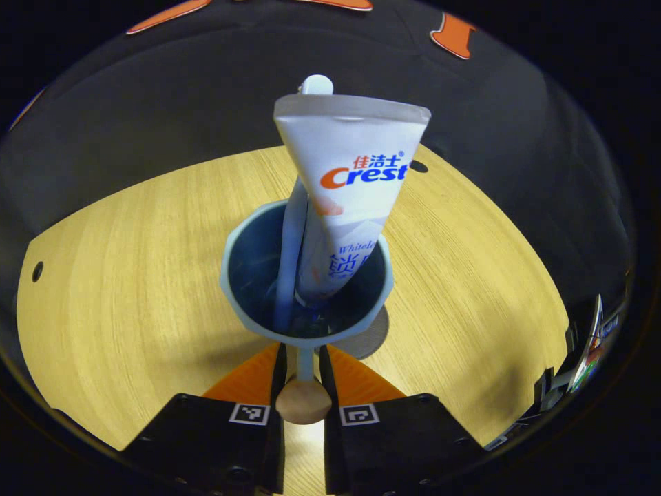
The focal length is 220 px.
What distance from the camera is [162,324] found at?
0.658 ft

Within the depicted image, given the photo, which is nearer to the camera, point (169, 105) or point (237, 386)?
point (237, 386)

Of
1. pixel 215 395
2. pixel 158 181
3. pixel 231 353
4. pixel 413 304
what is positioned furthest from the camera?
pixel 158 181

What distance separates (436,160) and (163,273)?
0.667m

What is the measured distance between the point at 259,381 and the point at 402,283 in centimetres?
22.4

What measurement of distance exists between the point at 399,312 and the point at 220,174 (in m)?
0.398

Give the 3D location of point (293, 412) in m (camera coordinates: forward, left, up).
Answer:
(0.062, 0.011, -0.072)

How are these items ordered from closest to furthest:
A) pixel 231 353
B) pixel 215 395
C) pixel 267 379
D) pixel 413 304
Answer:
pixel 215 395
pixel 267 379
pixel 231 353
pixel 413 304

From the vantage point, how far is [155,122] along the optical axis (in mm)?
250

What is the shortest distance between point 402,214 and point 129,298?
44.2 cm

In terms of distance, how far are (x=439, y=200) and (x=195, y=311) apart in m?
0.466

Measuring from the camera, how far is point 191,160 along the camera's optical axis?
36.8 centimetres

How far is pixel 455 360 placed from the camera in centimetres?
22.2

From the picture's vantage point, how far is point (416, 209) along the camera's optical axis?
355 millimetres

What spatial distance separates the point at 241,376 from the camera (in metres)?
0.080

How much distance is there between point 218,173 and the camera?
0.361m

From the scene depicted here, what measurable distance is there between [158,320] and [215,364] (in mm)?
100

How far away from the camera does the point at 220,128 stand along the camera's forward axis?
0.342 metres

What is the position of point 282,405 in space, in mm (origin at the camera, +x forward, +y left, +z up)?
(64, 16, -70)

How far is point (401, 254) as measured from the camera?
0.949 ft

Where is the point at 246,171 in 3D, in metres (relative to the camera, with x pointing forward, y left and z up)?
(0.373, 0.155, 0.168)

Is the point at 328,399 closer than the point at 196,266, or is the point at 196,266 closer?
the point at 328,399

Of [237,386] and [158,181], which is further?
[158,181]
